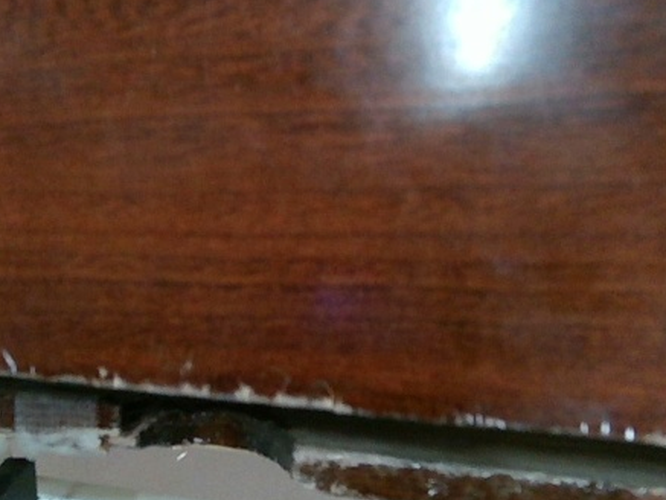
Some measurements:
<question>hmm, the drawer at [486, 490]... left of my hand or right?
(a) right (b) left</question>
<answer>(a)</answer>
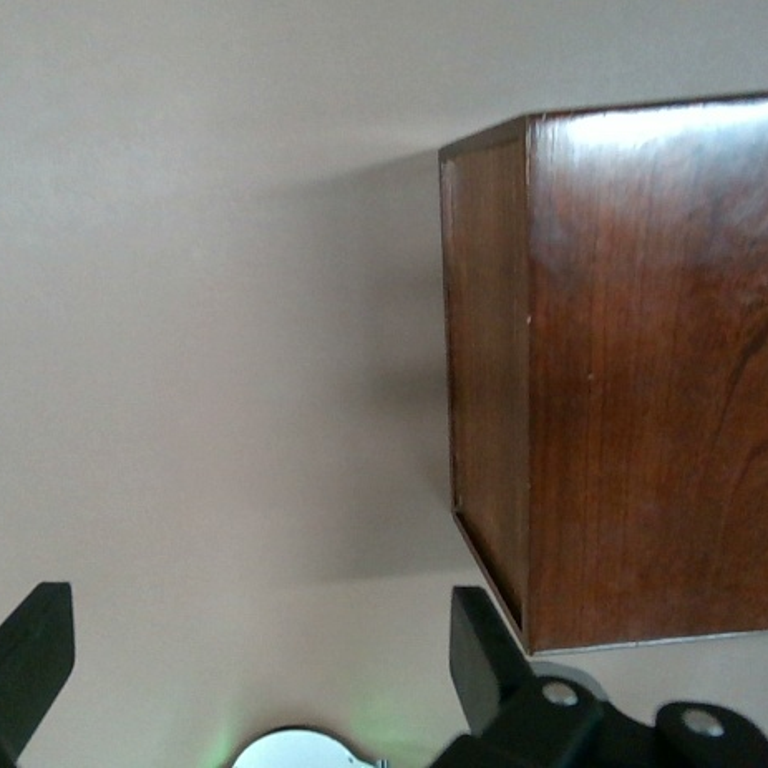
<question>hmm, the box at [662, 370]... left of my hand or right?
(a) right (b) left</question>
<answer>(a)</answer>
